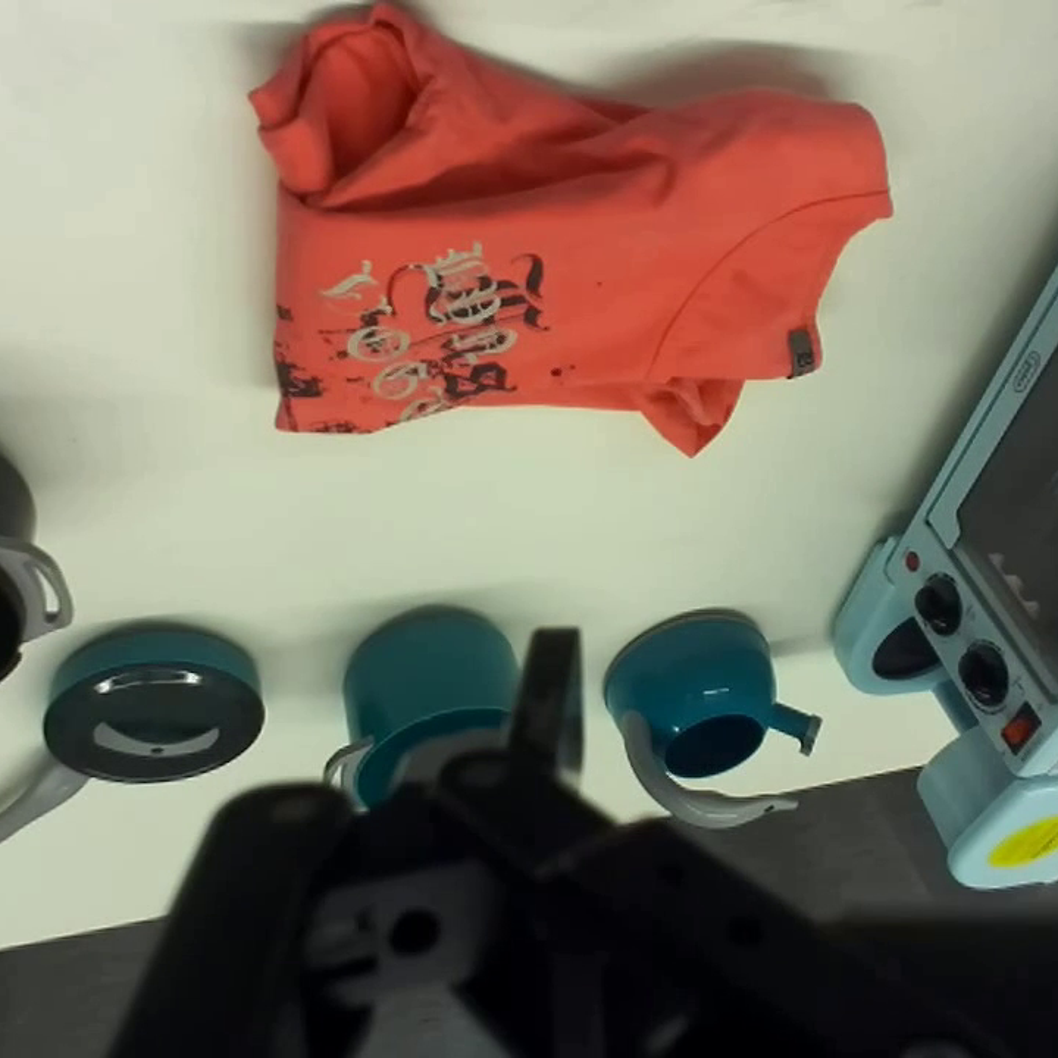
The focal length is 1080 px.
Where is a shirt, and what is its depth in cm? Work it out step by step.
Position in the image: (595, 250)
Opposite edges: (278, 212), (844, 247)
Span in the image = √((844 - 278)² + (247 - 212)²) = 567 px
Real span ≈ 25.3 cm
Distance = focal length × real span / span in the image = 1080 × 25.3 / 567 = 48.2 cm
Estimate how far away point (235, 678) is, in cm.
60.1
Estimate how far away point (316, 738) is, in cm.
70.4
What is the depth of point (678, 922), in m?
0.09
